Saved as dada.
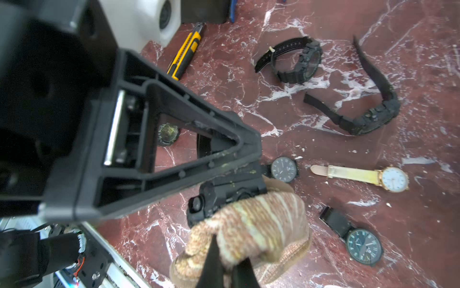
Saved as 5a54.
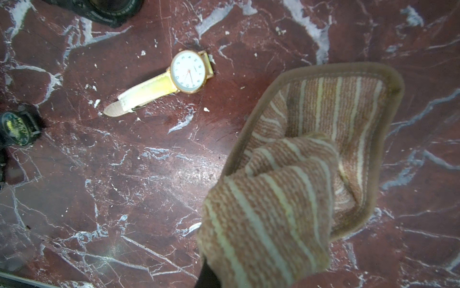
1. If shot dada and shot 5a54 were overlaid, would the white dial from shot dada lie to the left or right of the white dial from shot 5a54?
right
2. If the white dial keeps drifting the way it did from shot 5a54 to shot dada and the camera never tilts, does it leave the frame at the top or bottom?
bottom
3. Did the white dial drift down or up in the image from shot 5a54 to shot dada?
down
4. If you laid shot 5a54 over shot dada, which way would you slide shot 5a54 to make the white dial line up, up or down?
down
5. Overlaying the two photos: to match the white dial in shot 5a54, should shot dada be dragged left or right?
left
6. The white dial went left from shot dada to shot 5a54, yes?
yes
